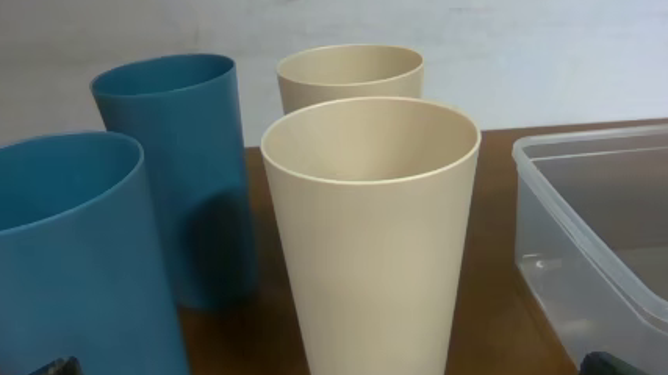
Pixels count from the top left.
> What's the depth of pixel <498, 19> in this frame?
Roughly 22.4 in.
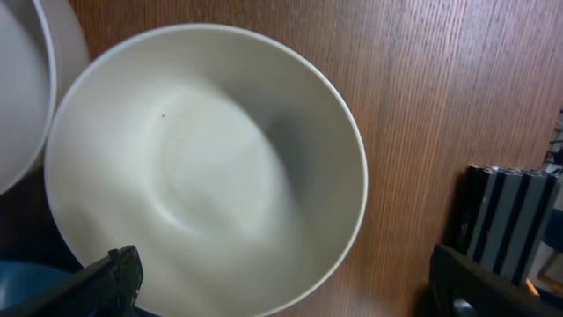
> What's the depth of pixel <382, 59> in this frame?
Roughly 7.9 in.
